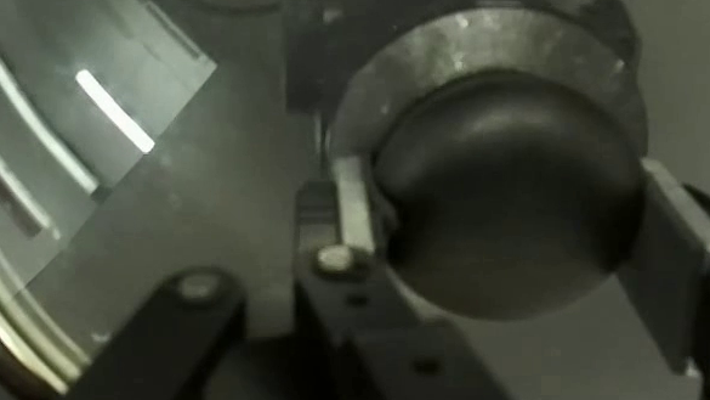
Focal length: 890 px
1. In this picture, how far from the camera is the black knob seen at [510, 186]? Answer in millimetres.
approximately 152 millimetres
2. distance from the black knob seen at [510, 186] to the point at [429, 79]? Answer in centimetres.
approximately 2.5 centimetres
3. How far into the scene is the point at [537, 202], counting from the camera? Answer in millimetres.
approximately 153 millimetres
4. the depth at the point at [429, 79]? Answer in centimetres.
approximately 16.0 centimetres
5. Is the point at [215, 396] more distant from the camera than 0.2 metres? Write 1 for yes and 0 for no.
0
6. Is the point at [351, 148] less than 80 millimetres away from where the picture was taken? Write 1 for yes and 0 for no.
0
